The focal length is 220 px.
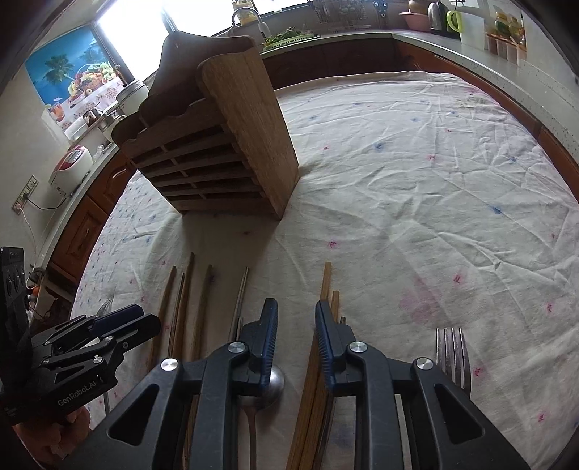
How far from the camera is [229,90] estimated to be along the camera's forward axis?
0.105 m

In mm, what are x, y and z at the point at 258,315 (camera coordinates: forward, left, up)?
(149, 25, -47)

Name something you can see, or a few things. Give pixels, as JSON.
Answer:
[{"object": "spoon", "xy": [273, 383]}]

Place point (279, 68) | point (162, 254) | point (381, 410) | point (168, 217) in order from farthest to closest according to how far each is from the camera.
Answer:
point (279, 68), point (168, 217), point (162, 254), point (381, 410)

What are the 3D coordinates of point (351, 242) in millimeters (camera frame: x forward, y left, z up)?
(157, -41, 4)

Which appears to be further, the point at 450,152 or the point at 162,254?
the point at 162,254

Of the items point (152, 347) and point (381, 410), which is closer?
point (381, 410)

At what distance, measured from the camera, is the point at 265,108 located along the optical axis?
5.53 inches

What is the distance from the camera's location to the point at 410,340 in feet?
0.361

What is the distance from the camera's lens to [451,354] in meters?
0.096

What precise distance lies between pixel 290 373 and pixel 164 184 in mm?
209

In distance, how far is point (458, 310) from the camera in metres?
0.107

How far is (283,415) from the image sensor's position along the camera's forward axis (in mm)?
107

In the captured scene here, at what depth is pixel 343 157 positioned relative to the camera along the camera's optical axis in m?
0.210

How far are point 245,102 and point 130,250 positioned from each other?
0.253 m

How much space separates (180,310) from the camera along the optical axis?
0.547 ft

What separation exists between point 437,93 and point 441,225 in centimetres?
28.9

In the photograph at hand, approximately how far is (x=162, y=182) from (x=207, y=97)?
130mm
